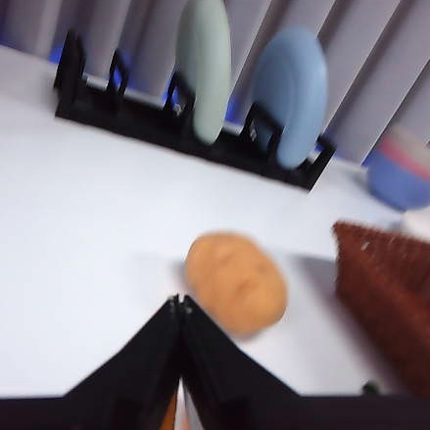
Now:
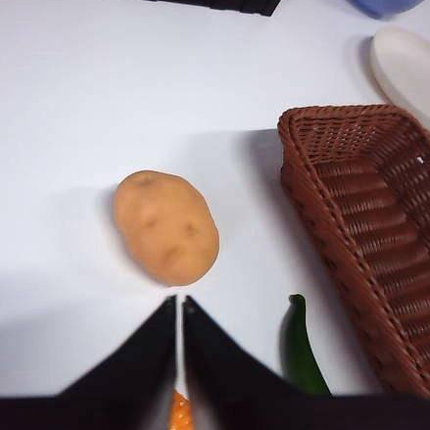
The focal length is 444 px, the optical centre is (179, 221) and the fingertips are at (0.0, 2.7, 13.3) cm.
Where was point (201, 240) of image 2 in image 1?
[272, 280]
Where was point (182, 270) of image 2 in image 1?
[254, 303]
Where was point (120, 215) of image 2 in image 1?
[195, 262]
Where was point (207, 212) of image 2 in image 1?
[275, 266]
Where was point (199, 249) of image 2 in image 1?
[270, 286]
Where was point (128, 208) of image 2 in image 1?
[203, 252]
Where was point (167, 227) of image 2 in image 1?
[240, 263]
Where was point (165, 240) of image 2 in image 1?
[238, 273]
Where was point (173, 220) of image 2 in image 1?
[245, 258]
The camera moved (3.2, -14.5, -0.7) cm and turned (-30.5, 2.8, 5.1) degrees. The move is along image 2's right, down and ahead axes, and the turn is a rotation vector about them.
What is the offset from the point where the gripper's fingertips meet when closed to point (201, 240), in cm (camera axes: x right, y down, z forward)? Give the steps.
In image 1: (272, 280)
Lens distortion: small
Without the rotation = (272, 280) rotated by (30.5, -2.8, -5.1) degrees = (250, 25)
Shift in y = 25 − 240 = -215 px
Pixels from centre = 25 − 221 = -196 px
Depth = (focal length × move down − pixels from centre × move ahead) / shift = (444 × (-14.5) − (-196) × (-0.7)) / (-215) = (-6438 − 137.2) / (-215) = -6575.2 / (-215) = 30.6 cm
Right of the camera = (x − centre x) × depth / focal length = (201 − 179) × 30.6 / 444 = 1.5 cm
Down from the camera = (y − centre y) × depth / focal length = (240 − 221) × 30.6 / 444 = 1.3 cm
Offset = (right, down, depth) − fingertips = (1.5, 1.3, 30.6) − (0.0, 2.7, 13.3) = (1.5, -1.4, 17.3) cm
Between the fingers? no
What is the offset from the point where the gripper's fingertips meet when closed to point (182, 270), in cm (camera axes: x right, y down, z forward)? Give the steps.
In image 1: (254, 303)
Lens distortion: small
Without the rotation = (254, 303) rotated by (30.5, -2.8, -5.1) degrees = (231, 53)
Shift in y = 53 − 270 = -217 px
Pixels from centre = 53 − 221 = -168 px
Depth = (focal length × move down − pixels from centre × move ahead) / shift = (444 × (-14.5) − (-168) × (-0.7)) / (-217) = (-6438 − 117.6) / (-217) = -6555.6 / (-217) = 30.2 cm
Right of the camera = (x − centre x) × depth / focal length = (182 − 179) × 30.2 / 444 = 0.2 cm
Down from the camera = (y − centre y) × depth / focal length = (270 − 221) × 30.2 / 444 = 3.3 cm
Offset = (right, down, depth) − fingertips = (0.2, 3.3, 30.2) − (0.0, 2.7, 13.3) = (0.2, 0.6, 16.9) cm
Between the fingers? no
